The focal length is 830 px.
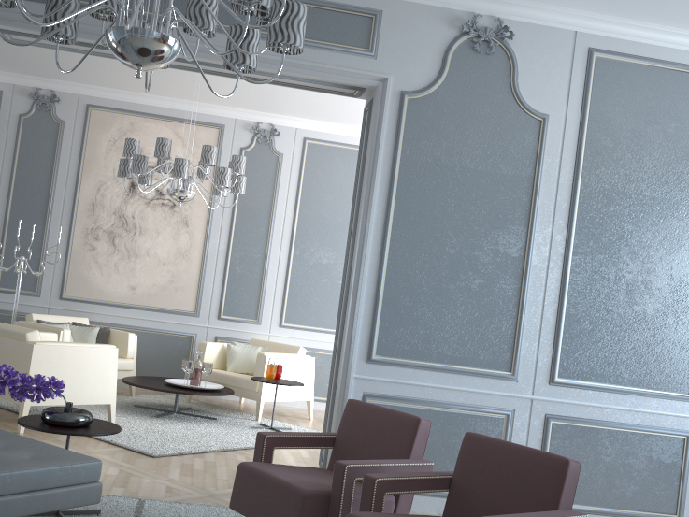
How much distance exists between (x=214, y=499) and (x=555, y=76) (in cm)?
285

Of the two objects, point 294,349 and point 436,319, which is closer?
point 436,319

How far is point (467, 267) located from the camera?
14.5ft

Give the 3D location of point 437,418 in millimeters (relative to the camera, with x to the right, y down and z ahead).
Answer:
(486, 843, 4377)

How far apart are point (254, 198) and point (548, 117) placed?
3.90 meters

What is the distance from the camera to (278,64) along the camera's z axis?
4.32 m

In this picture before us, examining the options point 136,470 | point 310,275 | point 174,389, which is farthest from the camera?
point 310,275

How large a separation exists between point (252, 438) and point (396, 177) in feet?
7.87

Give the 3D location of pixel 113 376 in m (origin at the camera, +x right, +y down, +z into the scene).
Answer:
(-1.55, 0.79, 5.50)

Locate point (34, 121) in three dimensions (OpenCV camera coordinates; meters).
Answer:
(-2.87, -1.27, 7.59)

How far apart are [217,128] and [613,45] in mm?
4215

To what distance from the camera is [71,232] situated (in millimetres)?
7594

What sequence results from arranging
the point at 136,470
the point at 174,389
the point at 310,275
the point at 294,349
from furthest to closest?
the point at 310,275, the point at 294,349, the point at 174,389, the point at 136,470

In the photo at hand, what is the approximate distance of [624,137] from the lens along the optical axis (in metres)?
4.61

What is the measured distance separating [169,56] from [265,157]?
5.44m

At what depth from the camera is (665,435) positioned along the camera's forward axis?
4.58 meters

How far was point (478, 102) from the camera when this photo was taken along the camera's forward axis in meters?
4.48

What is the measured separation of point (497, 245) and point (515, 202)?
0.83 ft

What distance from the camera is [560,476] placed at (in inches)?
104

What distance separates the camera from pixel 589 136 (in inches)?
180

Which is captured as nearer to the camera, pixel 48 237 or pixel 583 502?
pixel 583 502

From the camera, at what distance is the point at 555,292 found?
4.51 meters
